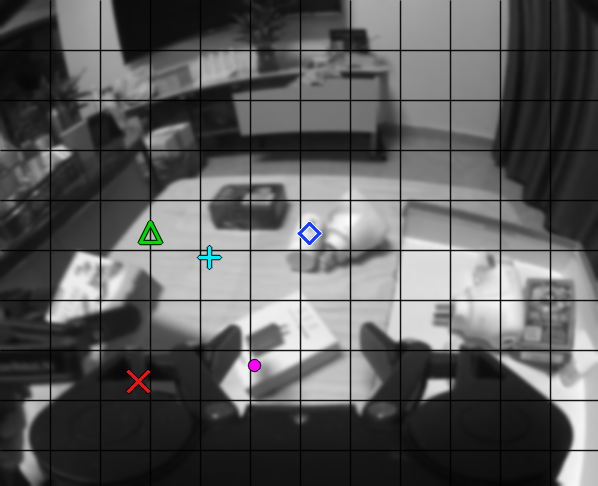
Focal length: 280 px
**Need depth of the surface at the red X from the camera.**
2.4 inches

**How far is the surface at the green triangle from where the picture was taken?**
13.6 inches

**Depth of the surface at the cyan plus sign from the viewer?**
11.6 inches

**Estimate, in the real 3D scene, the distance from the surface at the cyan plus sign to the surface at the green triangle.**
5.0 inches

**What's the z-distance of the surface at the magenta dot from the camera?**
7.1 inches

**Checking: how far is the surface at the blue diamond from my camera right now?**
10.4 inches

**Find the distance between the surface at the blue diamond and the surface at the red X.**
8.5 inches

